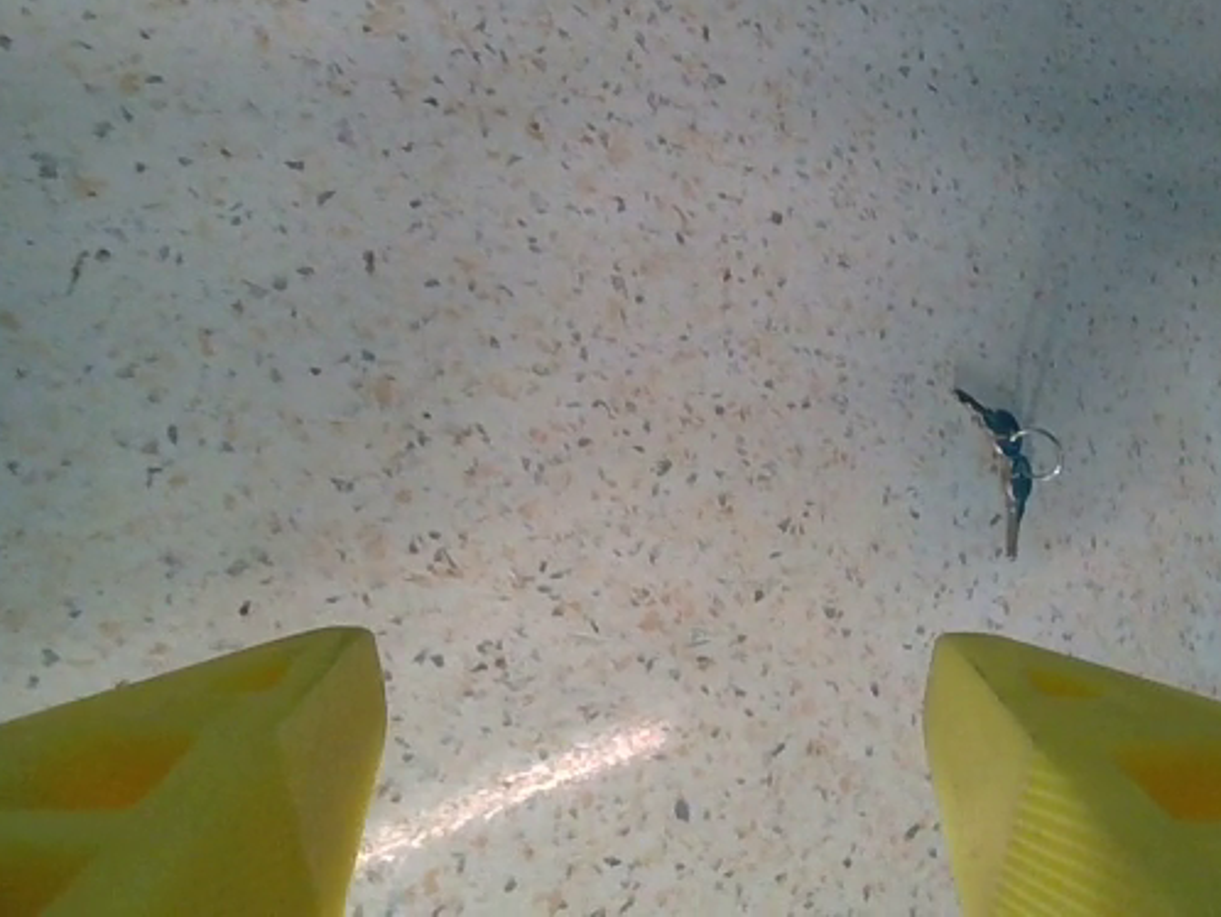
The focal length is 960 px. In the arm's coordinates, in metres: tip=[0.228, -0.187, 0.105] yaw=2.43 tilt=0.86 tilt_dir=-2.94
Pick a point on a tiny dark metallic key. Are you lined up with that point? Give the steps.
Tiny dark metallic key: pixel (1008, 462)
Where the gripper would land, going straight down: (346, 592)
Gap right in the picture ≈ 0.191 m
Gap up in the picture ≈ 0.026 m
Picture right, in the arm's axes = (cos(yaw), sin(yaw)) = (cos(2.43), sin(2.43)) = (-0.757, 0.653)
Picture up, in the arm's axes = (-sin(yaw), cos(yaw)) = (-0.653, -0.757)
Move = gap right × picture right + gap up × picture up = 0.191 × (-0.757, 0.653) + 0.026 × (-0.653, -0.757) = (-0.162, 0.105) m
New position = tip + move = (0.228, -0.187) + (-0.162, 0.105) = (0.066, -0.082) m
Distance to move = √((-0.162)² + 0.105²) = 0.193 m
Lined up (within 0.02 m)? 0.193 ≥ 0.02, so no
